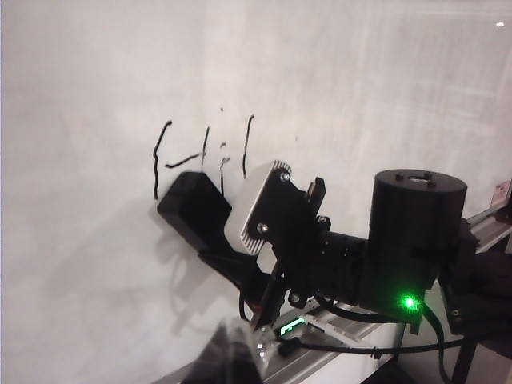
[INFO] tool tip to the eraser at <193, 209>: 9.5 inches
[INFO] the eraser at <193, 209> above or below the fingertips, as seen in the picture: above
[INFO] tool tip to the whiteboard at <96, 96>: 9.6 inches
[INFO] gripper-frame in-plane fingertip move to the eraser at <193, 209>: left by 2.2 inches, down by 3.6 inches
